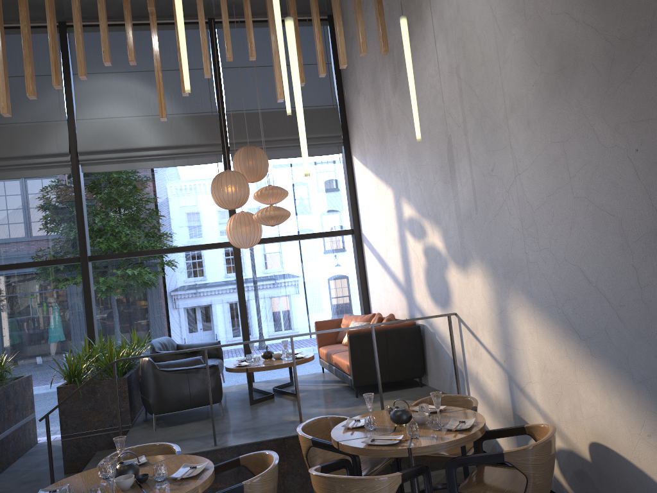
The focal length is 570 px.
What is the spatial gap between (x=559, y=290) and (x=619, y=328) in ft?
1.88

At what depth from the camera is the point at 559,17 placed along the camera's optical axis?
346 centimetres

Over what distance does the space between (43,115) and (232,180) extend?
10.5 ft

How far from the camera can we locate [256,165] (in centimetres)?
716

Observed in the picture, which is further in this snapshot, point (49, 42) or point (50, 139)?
point (50, 139)

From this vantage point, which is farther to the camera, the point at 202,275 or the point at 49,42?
the point at 202,275

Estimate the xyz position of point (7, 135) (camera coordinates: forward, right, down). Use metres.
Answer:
(7.74, -4.37, -1.51)

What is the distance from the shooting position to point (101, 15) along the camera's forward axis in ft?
17.7

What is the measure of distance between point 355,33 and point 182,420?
5.42 meters

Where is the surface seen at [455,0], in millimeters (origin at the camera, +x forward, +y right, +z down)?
(4773, 1068, -2064)

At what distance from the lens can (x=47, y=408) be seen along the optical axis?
774cm

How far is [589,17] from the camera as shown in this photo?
320cm

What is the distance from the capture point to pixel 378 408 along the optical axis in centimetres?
559

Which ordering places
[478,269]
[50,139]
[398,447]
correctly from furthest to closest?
[50,139] → [478,269] → [398,447]

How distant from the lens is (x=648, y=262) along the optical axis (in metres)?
2.96

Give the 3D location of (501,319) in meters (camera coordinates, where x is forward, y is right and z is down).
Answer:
(4.58, 1.39, 0.59)

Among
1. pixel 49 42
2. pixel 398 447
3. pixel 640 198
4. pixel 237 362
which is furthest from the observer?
pixel 237 362

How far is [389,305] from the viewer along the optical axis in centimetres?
752

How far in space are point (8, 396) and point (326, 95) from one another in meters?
5.85

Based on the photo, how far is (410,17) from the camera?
5.79m

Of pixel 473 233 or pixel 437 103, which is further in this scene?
pixel 437 103

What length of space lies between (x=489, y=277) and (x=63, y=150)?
6076mm

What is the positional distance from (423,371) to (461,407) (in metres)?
1.58
